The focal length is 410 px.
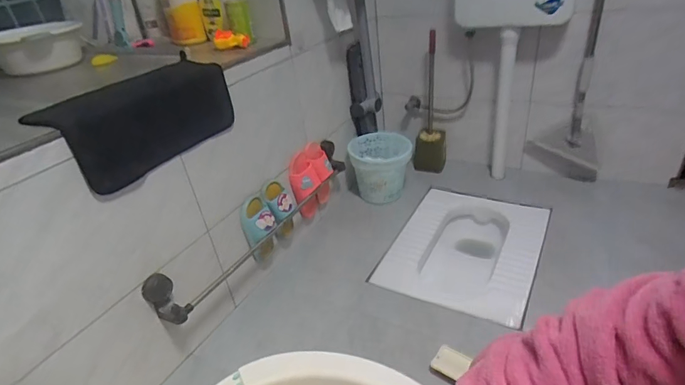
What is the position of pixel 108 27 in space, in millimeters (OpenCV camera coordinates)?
(-713, -502, 1260)

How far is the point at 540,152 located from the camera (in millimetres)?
1492

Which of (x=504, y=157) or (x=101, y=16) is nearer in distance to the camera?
(x=101, y=16)

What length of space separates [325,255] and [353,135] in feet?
1.665

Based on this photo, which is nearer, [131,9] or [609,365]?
[609,365]

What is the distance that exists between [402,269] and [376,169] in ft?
1.190

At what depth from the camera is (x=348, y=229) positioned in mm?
1362

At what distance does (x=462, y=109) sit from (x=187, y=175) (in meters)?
1.080

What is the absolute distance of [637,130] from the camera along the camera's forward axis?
1336 mm

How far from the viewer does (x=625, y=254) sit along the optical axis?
48.35 inches

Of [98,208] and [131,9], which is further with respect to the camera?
[131,9]

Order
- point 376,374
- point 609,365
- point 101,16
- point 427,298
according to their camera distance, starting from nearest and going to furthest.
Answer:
point 609,365, point 376,374, point 427,298, point 101,16

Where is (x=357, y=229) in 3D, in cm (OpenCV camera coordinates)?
(5.3, 12.5, 136.5)

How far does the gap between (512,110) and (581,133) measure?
24.2cm

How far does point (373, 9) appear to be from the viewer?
1361 mm

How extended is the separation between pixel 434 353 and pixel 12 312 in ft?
2.723

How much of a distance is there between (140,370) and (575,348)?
883 millimetres

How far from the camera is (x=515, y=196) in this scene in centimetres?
147.0

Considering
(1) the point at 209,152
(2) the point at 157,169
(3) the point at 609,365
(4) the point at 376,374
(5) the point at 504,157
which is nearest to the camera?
(3) the point at 609,365

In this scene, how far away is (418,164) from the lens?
176.2 cm

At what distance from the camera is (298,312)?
1068 millimetres

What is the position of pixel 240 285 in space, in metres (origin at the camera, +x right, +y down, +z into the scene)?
(-0.282, 0.257, 1.124)

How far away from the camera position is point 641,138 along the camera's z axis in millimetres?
1349
